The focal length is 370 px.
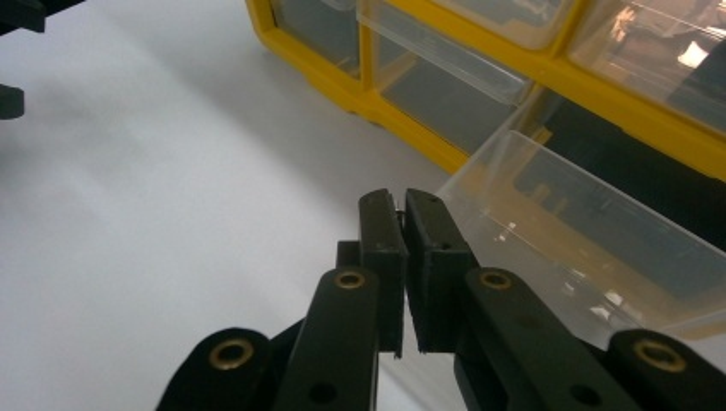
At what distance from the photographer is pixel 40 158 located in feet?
0.975

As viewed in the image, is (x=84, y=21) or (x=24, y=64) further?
(x=84, y=21)

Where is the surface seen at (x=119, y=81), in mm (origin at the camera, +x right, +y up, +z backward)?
(-225, 114, -341)

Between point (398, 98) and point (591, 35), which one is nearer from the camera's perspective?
point (591, 35)

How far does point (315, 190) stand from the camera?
0.906 feet

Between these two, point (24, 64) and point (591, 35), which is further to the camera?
point (24, 64)

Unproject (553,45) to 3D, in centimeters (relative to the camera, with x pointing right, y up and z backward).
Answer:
(8.2, 6.8, -15.8)

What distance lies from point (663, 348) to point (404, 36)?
0.197m

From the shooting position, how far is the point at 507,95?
183 millimetres

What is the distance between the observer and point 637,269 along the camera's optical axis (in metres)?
0.182

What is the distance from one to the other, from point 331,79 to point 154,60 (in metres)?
0.187

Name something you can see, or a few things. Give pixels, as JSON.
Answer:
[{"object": "clear plastic drawer", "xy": [565, 249]}]

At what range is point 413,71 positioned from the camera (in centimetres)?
24.3

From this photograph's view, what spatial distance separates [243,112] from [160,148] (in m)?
0.073

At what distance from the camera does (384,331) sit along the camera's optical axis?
0.081m

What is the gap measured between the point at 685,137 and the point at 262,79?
0.304 meters

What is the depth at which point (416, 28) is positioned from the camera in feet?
0.677

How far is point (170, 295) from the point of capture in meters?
0.239
